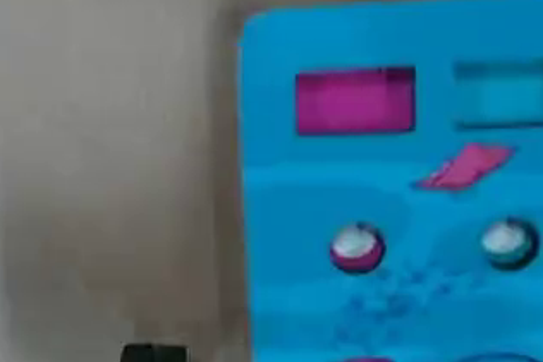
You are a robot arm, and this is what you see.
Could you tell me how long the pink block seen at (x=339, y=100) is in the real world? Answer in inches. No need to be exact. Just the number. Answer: 1
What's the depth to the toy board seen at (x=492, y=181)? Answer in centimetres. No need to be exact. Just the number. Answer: 14
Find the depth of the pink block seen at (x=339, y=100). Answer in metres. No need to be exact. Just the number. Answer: 0.14
